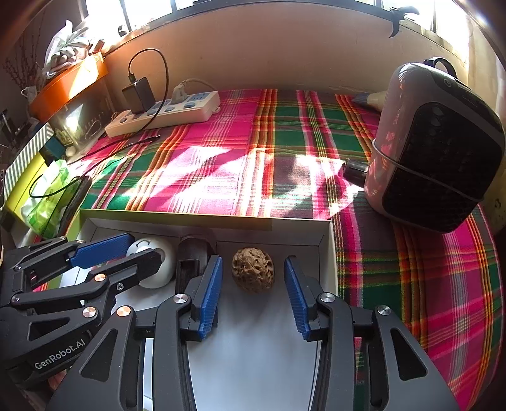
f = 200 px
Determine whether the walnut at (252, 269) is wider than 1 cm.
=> Yes.
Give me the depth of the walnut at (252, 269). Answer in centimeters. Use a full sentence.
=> From the lens, the walnut at (252, 269) is about 10.7 cm away.
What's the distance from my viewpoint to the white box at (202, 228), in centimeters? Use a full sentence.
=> The z-distance from the camera to the white box at (202, 228) is 13.4 cm.
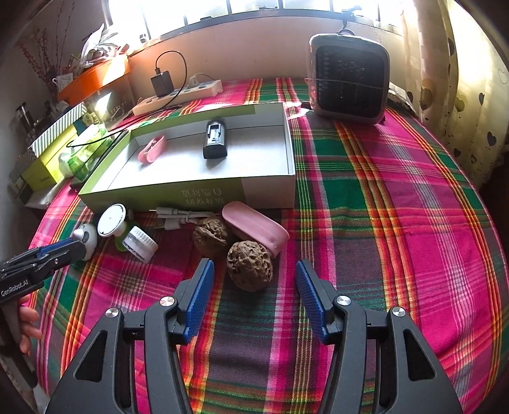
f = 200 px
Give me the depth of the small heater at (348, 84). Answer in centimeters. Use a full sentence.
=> From the lens, the small heater at (348, 84) is about 19.1 cm away.
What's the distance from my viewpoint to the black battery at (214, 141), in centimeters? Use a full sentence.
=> The z-distance from the camera to the black battery at (214, 141) is 20.0 cm.
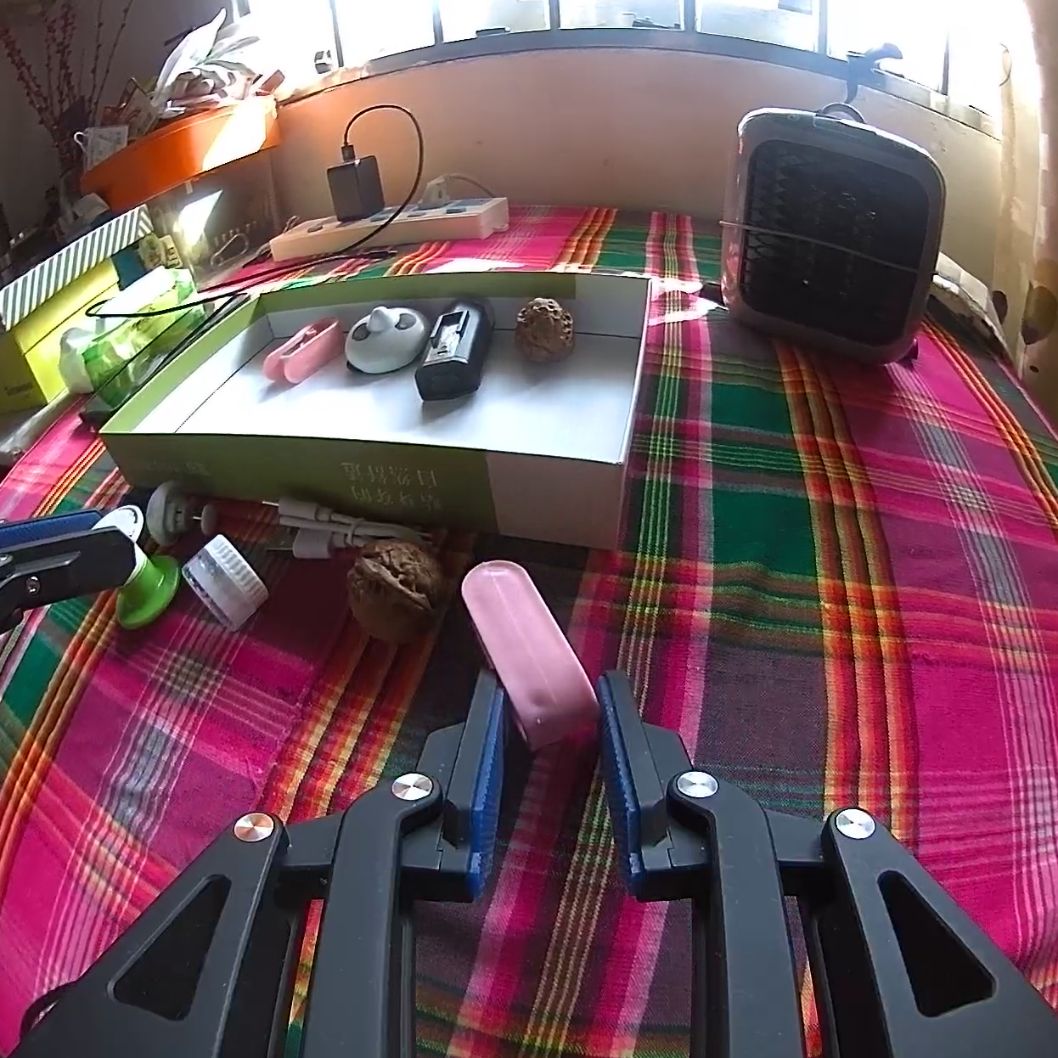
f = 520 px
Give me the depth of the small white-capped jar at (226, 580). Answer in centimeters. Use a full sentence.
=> From the lens, the small white-capped jar at (226, 580) is about 13.5 cm away.
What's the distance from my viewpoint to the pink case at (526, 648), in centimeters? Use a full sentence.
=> The z-distance from the camera to the pink case at (526, 648) is 11.4 cm.
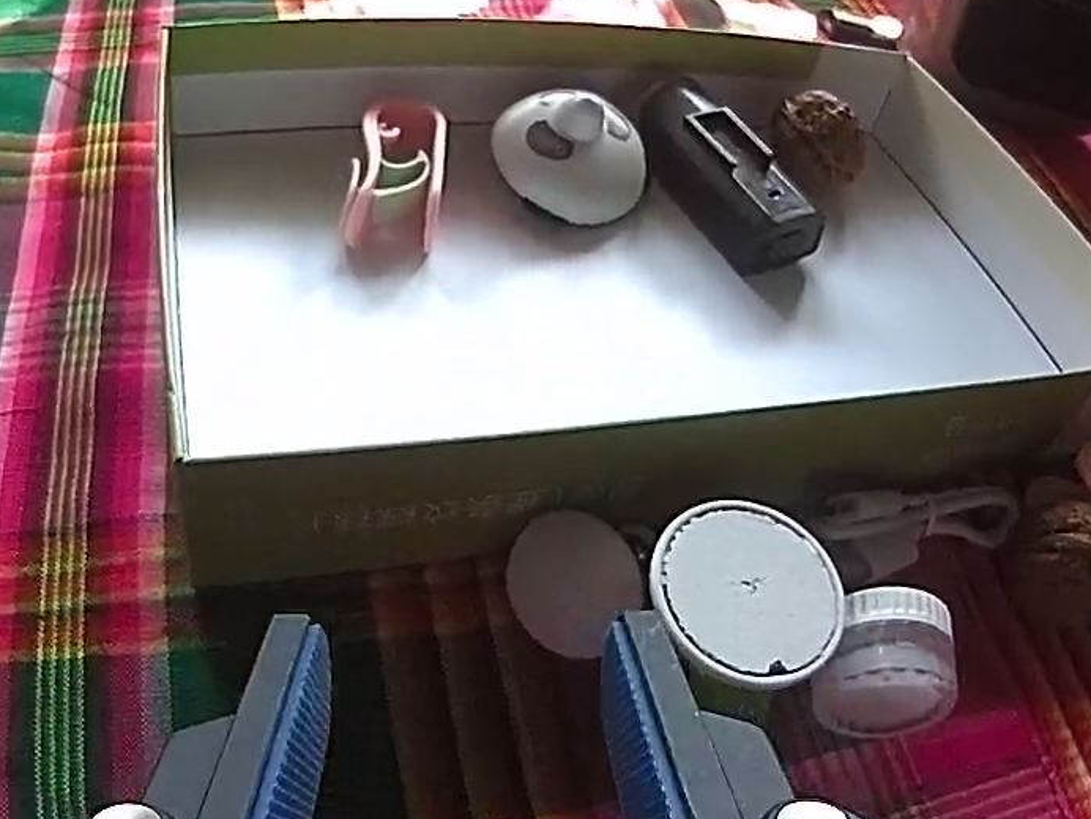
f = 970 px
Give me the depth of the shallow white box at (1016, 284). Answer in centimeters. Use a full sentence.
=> From the lens, the shallow white box at (1016, 284) is about 25.8 cm away.
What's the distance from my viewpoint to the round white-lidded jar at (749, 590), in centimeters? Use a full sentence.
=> The z-distance from the camera to the round white-lidded jar at (749, 590) is 14.7 cm.
